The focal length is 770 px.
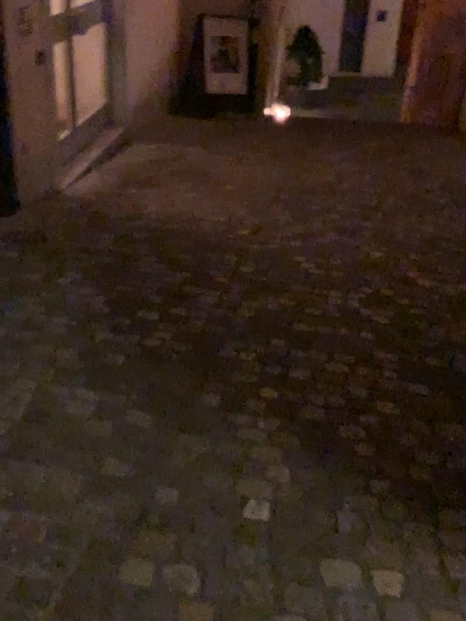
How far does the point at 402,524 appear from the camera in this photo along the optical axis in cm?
208

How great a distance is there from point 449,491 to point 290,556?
23.1 inches

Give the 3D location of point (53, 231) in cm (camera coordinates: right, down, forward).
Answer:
(-101, -44, 430)

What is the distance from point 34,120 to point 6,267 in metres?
1.44

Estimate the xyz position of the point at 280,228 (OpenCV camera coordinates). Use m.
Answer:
(0.29, -0.51, 4.78)

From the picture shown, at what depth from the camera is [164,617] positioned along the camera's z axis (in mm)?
1683

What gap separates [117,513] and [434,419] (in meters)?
1.19

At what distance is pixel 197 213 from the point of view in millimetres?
4921

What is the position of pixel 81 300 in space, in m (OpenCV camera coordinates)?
(-0.66, -0.04, 3.36)

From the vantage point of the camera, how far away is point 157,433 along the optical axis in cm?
240

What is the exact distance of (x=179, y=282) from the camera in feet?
12.2

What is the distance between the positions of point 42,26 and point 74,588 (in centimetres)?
378

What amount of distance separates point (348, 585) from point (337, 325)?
5.60ft

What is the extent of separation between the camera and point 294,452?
2375mm

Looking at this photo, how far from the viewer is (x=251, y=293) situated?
369cm

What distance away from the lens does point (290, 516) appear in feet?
6.75

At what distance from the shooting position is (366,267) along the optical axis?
420cm

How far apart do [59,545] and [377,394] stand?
4.45 feet
